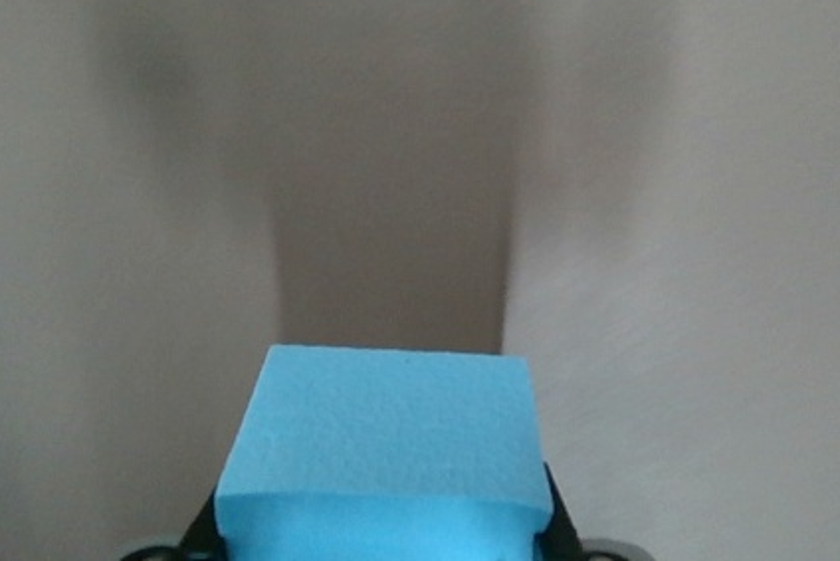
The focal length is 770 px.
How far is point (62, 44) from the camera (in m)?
0.201
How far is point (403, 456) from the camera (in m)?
0.134
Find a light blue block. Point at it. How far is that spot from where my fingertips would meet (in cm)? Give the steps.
Where the fingertips would meet: pixel (390, 526), depth ≈ 16.4 cm
Light blue block: pixel (385, 496), depth ≈ 12.4 cm
Ahead = object depth − fingertip depth = 12.4 − 16.4 = -4.0 cm
Right of the fingertips ≈ 0.2 cm
Down from the fingertips ≈ -2.0 cm
Total distance = √(ahead² + right² + down²) = √((-4.0)² + 0.2² + (-2.0)²) = 4.5 cm
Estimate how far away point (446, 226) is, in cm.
20.5
